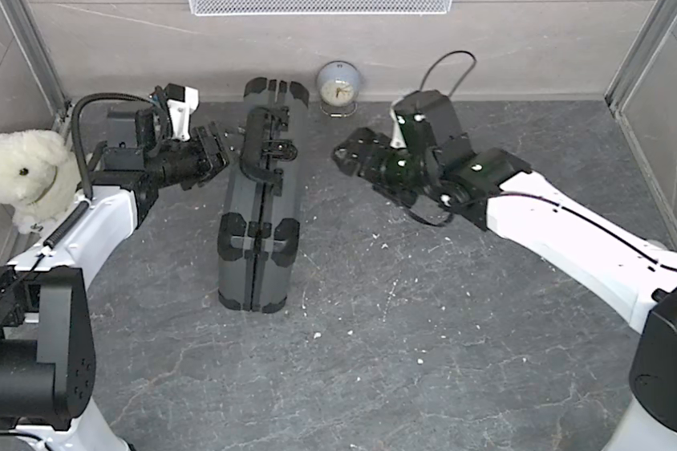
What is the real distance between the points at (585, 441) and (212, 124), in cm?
68.5
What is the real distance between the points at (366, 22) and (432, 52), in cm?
47.7
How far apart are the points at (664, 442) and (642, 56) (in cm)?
82.9
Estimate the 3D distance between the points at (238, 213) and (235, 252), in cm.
5.1
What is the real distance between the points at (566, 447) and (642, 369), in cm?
40.4
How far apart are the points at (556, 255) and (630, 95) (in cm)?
85.2
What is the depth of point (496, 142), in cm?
116.7
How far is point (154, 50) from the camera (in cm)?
118.0
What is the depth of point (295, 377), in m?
0.87
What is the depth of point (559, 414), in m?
0.84
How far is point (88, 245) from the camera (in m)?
0.56
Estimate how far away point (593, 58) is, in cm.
119.9
